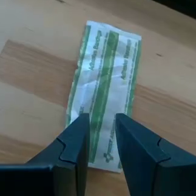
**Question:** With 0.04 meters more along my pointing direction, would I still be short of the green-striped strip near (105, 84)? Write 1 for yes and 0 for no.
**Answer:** 0

